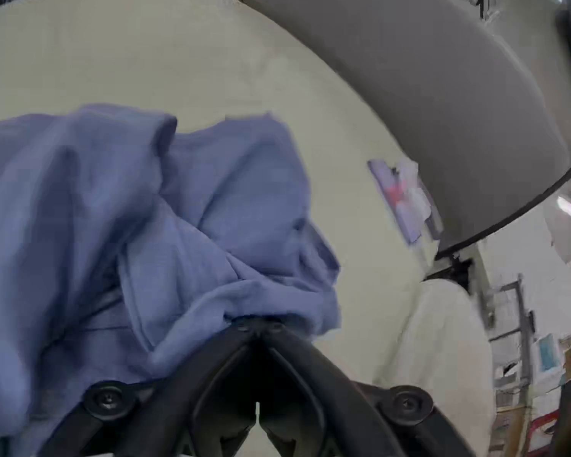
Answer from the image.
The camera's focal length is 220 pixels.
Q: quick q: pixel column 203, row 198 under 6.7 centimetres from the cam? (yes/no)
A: No
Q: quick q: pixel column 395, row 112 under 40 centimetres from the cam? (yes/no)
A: No
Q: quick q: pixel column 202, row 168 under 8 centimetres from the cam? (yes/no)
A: No
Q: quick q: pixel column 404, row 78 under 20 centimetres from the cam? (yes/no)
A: No
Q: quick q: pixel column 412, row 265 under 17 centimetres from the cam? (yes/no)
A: No
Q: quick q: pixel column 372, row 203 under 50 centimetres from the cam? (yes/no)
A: Yes
